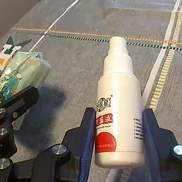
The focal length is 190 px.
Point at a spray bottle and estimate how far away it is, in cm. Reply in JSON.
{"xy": [120, 113], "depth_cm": 10.6}
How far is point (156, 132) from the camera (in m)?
0.091
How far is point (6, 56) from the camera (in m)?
0.299
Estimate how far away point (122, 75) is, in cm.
12.1
